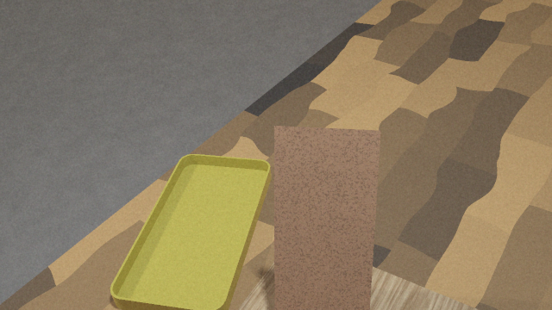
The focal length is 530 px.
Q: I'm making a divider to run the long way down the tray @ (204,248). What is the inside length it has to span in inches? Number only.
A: 5.6
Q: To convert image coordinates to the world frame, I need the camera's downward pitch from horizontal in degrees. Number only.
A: 39
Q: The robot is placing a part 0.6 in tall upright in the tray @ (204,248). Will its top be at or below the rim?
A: No.
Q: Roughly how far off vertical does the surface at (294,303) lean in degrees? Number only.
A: 21
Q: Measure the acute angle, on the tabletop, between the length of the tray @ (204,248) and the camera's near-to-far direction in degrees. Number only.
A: 15
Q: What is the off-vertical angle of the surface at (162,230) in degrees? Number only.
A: 90
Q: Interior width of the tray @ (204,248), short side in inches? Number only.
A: 2.9
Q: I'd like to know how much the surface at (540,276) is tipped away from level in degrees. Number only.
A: 0
